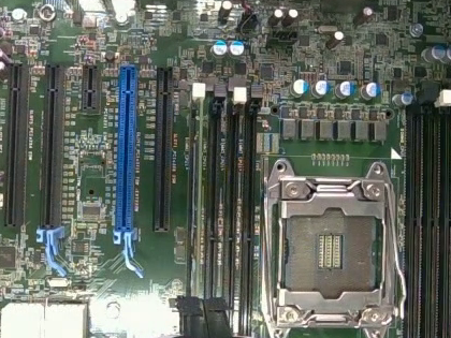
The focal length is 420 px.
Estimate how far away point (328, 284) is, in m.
0.237
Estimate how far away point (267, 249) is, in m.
0.237
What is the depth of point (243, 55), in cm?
24.2
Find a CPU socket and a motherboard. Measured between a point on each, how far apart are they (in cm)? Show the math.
CPU socket: pixel (331, 272), depth ≈ 23.7 cm
Motherboard: pixel (272, 155), depth ≈ 24.1 cm
Offset across the image ≈ 7.4 cm
Depth offset = 24.1 − 23.7 = 0.4 cm
Straight-line distance = √(offset across the image² + depth offset²) = √(7.4² + 0.4²) = 7.4 cm
